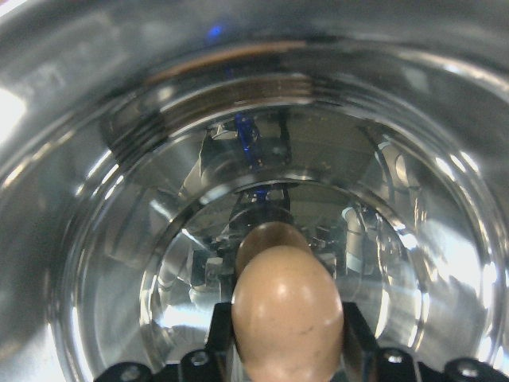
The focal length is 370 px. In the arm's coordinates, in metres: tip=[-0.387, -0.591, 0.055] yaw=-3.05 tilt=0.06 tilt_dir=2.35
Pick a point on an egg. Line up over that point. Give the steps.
Egg: at (285, 305)
Where the gripper would land: (285, 324)
Gap right in the image ≈ -0.003 m
Gap up in the image ≈ 0.023 m
Image right, in the arm's axes = (cos(yaw), sin(yaw)) = (cos(-3.05), sin(-3.05)) = (-0.996, -0.091)
Image up, in the arm's axes = (-sin(yaw), cos(yaw)) = (0.091, -0.996)
Move = gap right × image right + gap up × image up = -0.003 × (-0.996, -0.091) + 0.023 × (0.091, -0.996) = (0.005, -0.023) m
Goal = tip + move = (-0.387, -0.591) + (0.005, -0.023) = (-0.382, -0.614) m
Length of the move = √(0.005² + (-0.023)²) = 0.024 m
Lined up to begin with (within 0.02 m)? 0.024 ≥ 0.02, so no
